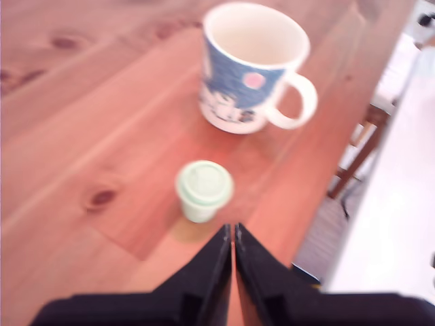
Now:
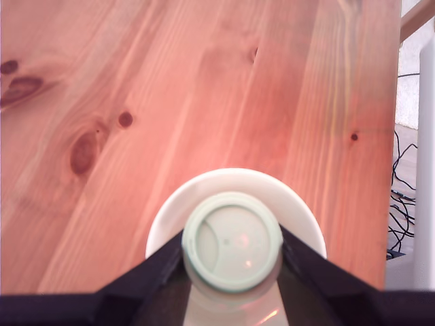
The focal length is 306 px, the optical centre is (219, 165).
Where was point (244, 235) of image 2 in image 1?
moved
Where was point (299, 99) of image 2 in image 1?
[318, 50]
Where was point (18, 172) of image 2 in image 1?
[126, 24]
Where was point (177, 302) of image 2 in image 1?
on the gripper
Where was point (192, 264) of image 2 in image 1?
moved
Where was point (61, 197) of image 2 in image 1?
[147, 43]
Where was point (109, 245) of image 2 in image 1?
[168, 72]
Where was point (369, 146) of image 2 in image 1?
[359, 86]
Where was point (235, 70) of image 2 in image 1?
hidden
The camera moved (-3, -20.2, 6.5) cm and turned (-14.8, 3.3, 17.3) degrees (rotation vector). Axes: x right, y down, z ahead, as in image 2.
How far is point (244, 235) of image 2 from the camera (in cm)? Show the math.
In image 1: it moved, so can't triangulate
Depth ≈ 10.5 cm
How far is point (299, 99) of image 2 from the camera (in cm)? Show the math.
In image 1: (318, 50)
Lens distortion: small
Corrected for the turn = (318, 50) rotated by (14.8, -3.3, -17.3) degrees = (256, -76)
Shift in y = -76 - 99 = -175 px
Pixels from centre = -76 - 165 = -241 px
Depth = (focal length · move down - pixels from centre · move ahead) / shift = (306 · (-20.2) - (-241) · 6.5) / (-175) = (-6181.2 - (-1566.5)) / (-175) = -4614.7 / (-175) = 26.4 cm
